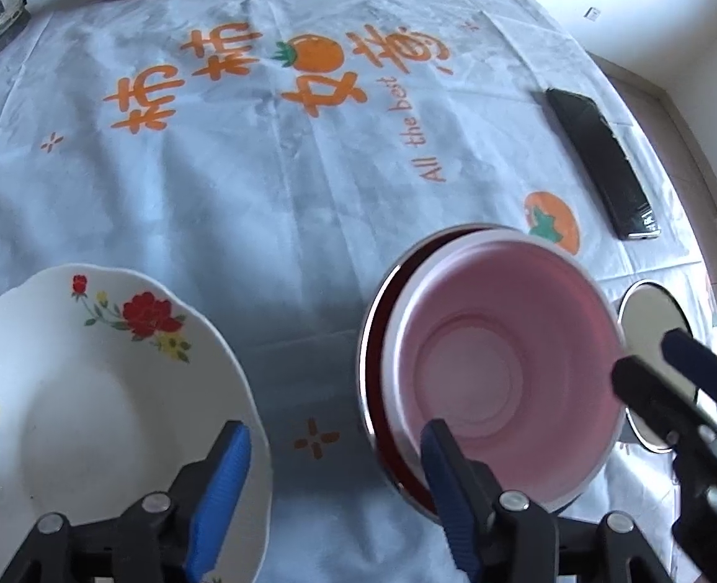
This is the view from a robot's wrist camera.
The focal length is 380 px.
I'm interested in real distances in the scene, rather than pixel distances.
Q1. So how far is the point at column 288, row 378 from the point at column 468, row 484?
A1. approximately 11.5 cm

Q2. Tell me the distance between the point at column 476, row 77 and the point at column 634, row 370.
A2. approximately 27.7 cm

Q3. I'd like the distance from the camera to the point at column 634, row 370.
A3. approximately 11.2 cm

